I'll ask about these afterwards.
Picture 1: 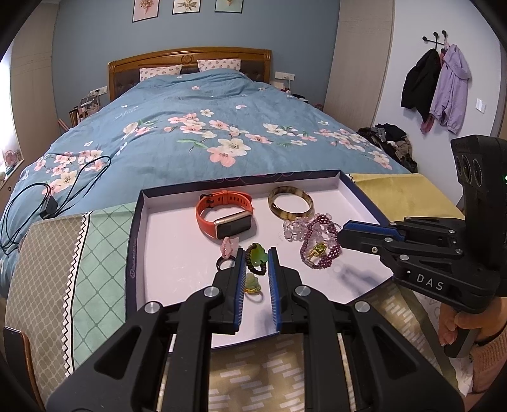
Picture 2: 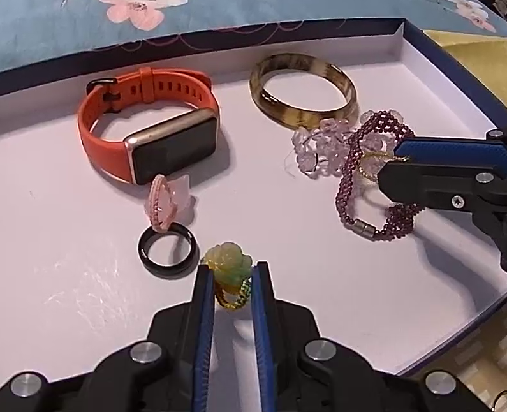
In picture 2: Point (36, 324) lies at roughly twelve centimetres from the camera.
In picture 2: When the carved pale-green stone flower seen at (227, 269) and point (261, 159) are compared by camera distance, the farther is point (261, 159).
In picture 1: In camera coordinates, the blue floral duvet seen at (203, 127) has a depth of fifty-nine centimetres.
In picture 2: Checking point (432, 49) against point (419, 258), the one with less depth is point (419, 258).
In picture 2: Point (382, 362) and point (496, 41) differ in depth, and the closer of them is point (382, 362).
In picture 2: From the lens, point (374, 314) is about fifteen centimetres away.
